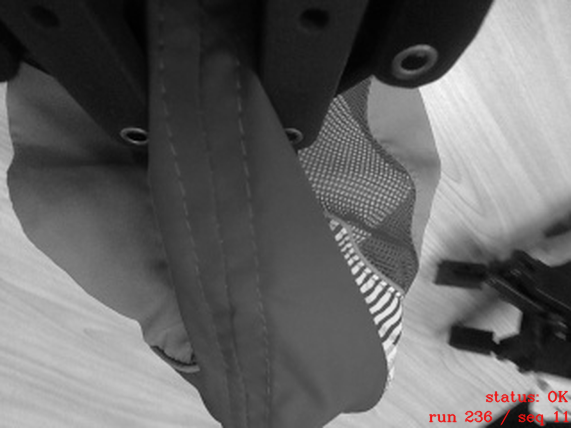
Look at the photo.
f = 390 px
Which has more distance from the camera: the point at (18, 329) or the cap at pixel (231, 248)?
the point at (18, 329)
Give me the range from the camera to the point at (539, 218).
36.0 cm
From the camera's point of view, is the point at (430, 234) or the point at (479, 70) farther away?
the point at (430, 234)
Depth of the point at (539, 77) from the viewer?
28.9 cm
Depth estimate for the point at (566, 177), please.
34.3 cm
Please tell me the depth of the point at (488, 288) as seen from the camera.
39.2 cm
